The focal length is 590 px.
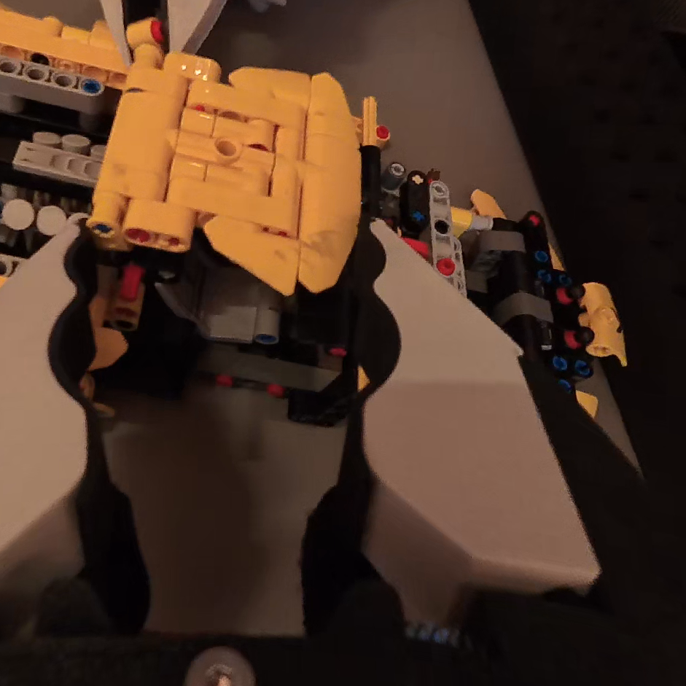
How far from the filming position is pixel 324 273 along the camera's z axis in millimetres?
134

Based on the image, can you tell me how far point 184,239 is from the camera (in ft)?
0.40

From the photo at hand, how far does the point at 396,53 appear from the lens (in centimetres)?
27.6

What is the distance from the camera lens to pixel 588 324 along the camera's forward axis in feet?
0.69

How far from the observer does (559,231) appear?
0.853 feet

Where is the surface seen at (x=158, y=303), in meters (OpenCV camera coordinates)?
(-0.051, -0.012, 0.153)

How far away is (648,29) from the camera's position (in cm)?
32.1

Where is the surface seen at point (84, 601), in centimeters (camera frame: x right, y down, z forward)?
(-2.7, 2.5, 5.8)

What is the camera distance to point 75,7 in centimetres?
21.4

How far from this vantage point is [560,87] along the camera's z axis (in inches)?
10.82

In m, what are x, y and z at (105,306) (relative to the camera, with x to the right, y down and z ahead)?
(-0.058, -0.009, 0.133)

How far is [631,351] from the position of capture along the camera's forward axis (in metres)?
0.24
